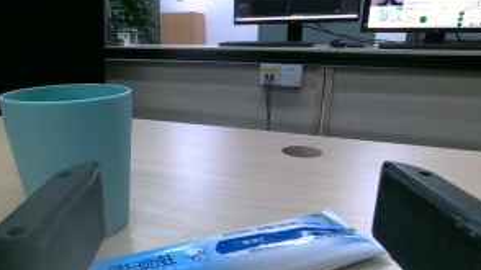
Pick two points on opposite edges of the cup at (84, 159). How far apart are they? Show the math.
Actual size ≈ 7.2 cm
Edges: (15, 159), (130, 159)
Size in the image = 130 - 15 = 115 px
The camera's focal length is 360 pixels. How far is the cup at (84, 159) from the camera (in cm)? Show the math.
Distance from the camera = focal length × actual size / size in the image = 360 × 7.2 / 115 = 22.5 cm
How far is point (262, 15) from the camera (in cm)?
176.1
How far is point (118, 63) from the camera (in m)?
1.722
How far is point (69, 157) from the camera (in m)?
0.218
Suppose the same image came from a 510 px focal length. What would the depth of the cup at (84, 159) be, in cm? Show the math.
Distance from the camera = focal length × actual size / size in the image = 510 × 7.2 / 115 = 31.9 cm
